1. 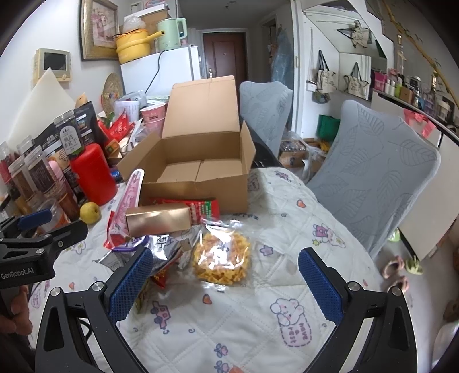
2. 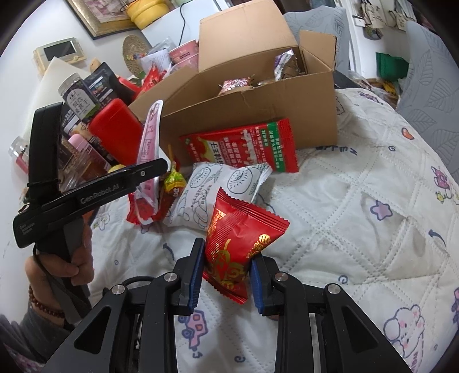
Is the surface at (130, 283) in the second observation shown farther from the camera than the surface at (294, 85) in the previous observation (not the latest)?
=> nope
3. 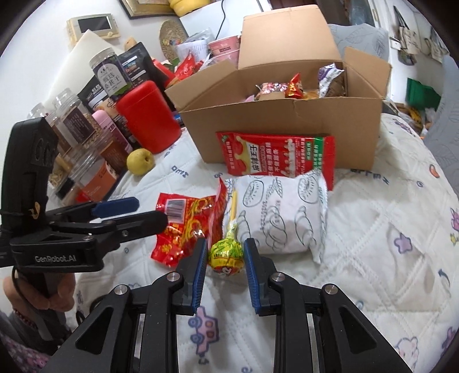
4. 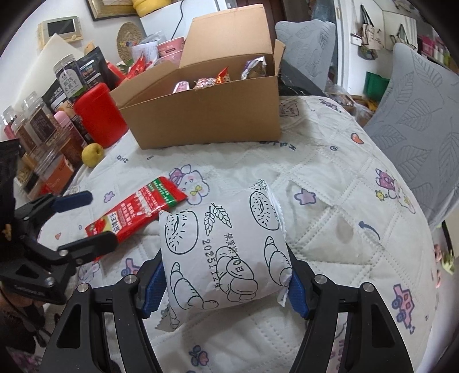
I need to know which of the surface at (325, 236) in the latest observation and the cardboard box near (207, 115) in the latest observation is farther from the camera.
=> the cardboard box near (207, 115) in the latest observation
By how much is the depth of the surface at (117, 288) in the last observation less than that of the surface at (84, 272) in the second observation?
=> 5.9 centimetres
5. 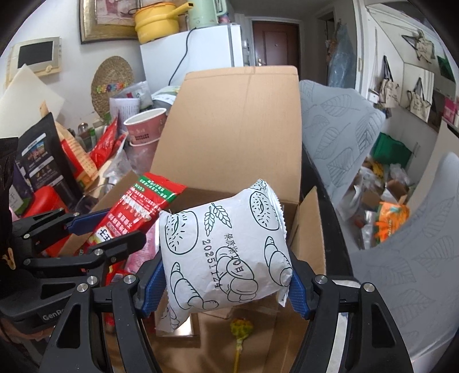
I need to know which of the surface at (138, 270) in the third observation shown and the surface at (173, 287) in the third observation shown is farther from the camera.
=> the surface at (138, 270) in the third observation shown
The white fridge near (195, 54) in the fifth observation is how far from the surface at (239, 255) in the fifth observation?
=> 88.4 centimetres
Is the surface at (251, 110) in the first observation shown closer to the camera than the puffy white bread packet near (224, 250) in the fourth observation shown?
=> nope
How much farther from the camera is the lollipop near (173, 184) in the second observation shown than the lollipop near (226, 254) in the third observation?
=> 7.7 centimetres
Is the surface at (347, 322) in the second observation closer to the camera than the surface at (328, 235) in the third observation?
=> yep
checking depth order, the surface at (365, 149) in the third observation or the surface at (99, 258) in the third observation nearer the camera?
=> the surface at (99, 258) in the third observation
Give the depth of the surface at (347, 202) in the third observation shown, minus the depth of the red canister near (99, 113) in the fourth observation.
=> -14.7 centimetres
